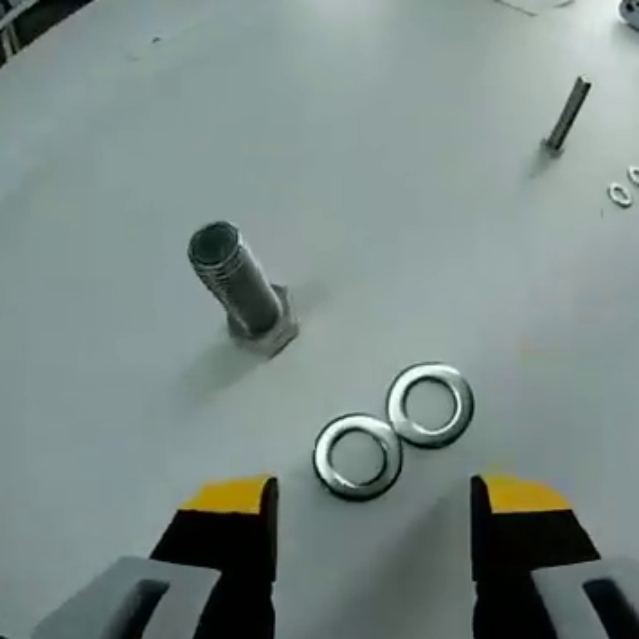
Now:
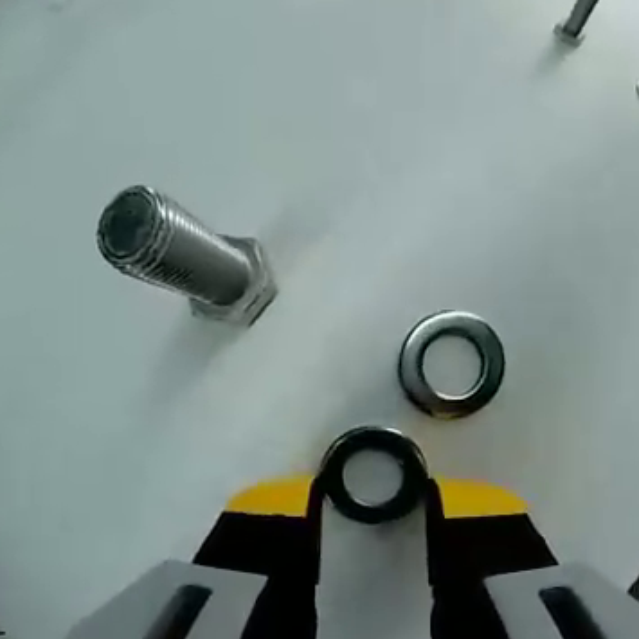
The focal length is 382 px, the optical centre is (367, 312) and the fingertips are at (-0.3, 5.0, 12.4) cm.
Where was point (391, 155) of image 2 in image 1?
[397, 237]
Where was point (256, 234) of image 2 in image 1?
[287, 284]
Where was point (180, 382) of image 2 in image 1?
[203, 398]
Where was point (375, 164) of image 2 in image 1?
[383, 243]
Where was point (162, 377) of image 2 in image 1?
[186, 391]
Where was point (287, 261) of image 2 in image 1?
[305, 311]
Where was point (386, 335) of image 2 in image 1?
[382, 377]
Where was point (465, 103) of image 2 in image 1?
[460, 201]
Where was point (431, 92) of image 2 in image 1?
[434, 190]
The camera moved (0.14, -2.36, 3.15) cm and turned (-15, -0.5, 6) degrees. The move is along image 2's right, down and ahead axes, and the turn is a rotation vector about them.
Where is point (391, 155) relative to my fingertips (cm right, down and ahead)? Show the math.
Same point in image 1: (397, 237)
Lens distortion: too large to triangulate
Depth by eye ≈ 13.7 cm
Right of the camera ≈ 0.9 cm
Down from the camera ≈ -6.0 cm
Offset = (right, down, depth) − fingertips = (0.9, -6.0, 13.7) − (-0.3, 5.0, 12.4) = (1.2, -11.0, 1.3) cm
Between the fingers? no
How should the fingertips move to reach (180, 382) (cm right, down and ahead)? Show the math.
Same point in image 1: (203, 398)
Lens distortion: large, but it has little effect on this depth
With the camera's turn undone = (203, 398) rotated by (15, 0.5, -6) degrees = (216, 312)
Shift in y = 312 − 382 = -70 px
Pixels from centre = 312 − 312 = 0 px
Depth = (focal length × move down − pixels from centre × move ahead) ÷ shift = (382 × (-2.36) − 0 × 3.15) ÷ (-70) = (-901.52 − 0) ÷ (-70) = -901.52 ÷ (-70) = 12.9 cm
Right of the camera ≈ -7.0 cm
Down from the camera ≈ 2.6 cm
Offset = (right, down, depth) − fingertips = (-7.0, 2.6, 12.9) − (-0.3, 5.0, 12.4) = (-6.7, -2.4, 0.5) cm
Between the fingers? no
